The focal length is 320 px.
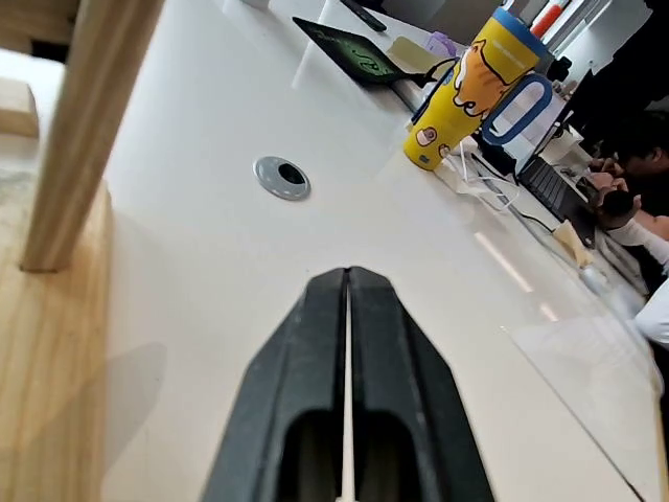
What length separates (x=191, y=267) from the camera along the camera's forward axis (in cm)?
21.1

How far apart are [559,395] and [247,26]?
65.0cm

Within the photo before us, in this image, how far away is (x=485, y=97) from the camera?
42.3cm

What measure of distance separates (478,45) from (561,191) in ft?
2.038

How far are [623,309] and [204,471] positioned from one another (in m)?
0.777

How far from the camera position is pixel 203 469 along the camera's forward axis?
0.149 metres

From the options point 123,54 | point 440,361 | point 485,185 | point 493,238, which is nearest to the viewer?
point 440,361

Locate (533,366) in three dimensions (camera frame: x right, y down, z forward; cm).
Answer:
(21.1, 11.0, 34.9)

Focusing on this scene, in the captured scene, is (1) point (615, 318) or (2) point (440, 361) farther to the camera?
(1) point (615, 318)

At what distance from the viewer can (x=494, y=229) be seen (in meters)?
0.520

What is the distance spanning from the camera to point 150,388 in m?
0.157

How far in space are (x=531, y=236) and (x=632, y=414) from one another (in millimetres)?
308

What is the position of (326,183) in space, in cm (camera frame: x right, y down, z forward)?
(-1.5, -9.0, 35.0)

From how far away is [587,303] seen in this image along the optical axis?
0.541m

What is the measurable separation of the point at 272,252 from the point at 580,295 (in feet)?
1.812

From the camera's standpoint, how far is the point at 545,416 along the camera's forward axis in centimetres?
31.0

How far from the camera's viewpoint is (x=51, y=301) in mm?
144

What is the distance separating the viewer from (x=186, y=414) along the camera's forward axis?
0.522 feet

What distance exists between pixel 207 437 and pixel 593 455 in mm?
367

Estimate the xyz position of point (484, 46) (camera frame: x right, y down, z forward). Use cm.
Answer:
(18.0, -27.4, 39.9)

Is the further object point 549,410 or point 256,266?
point 549,410

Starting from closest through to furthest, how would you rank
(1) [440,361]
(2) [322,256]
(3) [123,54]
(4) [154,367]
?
(1) [440,361] → (3) [123,54] → (4) [154,367] → (2) [322,256]

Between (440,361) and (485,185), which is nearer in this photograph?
(440,361)
